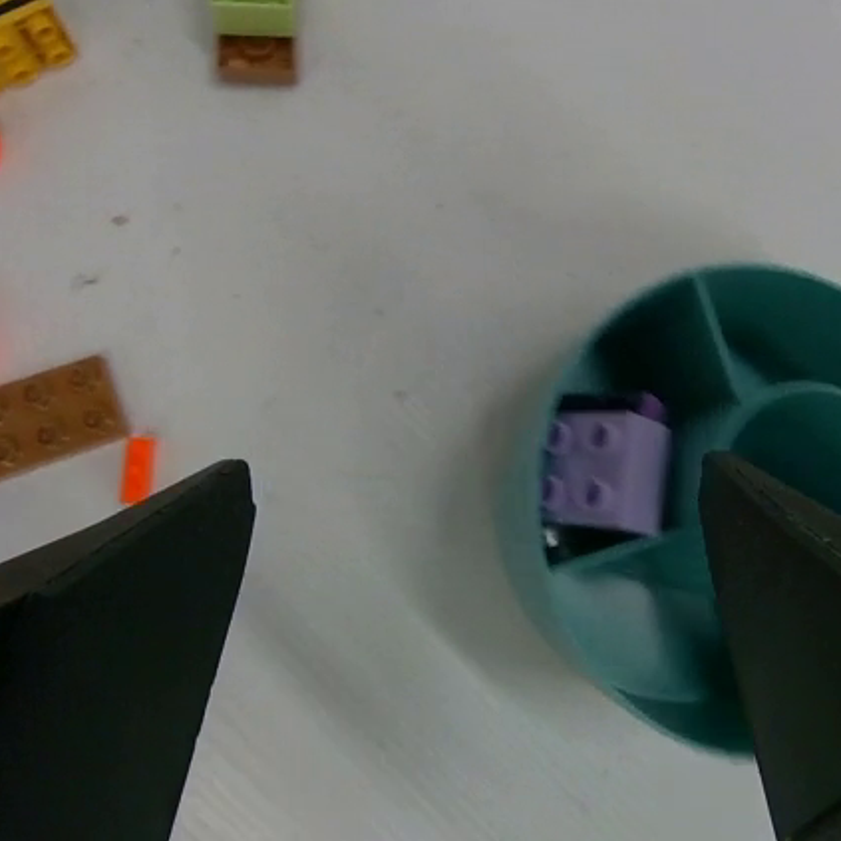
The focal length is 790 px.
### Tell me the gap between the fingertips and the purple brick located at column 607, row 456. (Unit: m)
0.079 m

